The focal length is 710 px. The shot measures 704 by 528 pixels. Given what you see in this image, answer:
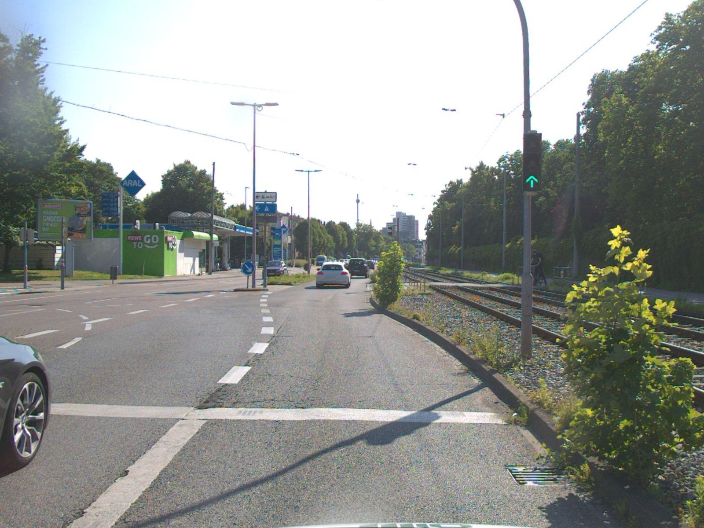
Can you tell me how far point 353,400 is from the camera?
791cm

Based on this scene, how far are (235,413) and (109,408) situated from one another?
134cm

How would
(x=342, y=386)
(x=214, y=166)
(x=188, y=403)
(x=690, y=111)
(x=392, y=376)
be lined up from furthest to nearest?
(x=214, y=166), (x=690, y=111), (x=392, y=376), (x=342, y=386), (x=188, y=403)

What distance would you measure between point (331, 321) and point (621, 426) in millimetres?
13222

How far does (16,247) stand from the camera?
4799cm

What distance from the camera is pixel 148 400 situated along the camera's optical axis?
784 centimetres

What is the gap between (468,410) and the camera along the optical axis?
7.49 metres

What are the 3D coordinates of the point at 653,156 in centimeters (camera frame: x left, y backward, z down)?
(-1672, -3888, -570)

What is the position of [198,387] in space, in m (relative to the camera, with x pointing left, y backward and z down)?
(1.87, -8.73, 1.43)

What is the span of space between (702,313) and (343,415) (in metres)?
15.0

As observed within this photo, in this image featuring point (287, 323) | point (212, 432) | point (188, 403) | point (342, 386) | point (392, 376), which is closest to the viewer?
point (212, 432)

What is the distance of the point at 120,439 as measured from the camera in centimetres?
609

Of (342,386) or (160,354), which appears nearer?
(342,386)

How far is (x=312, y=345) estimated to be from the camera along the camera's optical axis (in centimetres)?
1288

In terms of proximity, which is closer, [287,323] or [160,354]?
[160,354]

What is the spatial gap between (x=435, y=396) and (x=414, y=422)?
130 cm

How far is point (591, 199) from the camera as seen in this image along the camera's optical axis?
5688 centimetres

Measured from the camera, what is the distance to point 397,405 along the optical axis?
25.4 ft

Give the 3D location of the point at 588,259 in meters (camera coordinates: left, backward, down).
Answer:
(-15.12, -44.98, -0.25)

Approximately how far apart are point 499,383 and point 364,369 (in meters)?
2.23

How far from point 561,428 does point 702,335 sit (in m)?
9.46

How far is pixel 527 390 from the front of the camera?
26.6 ft

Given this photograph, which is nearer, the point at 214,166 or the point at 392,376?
the point at 392,376
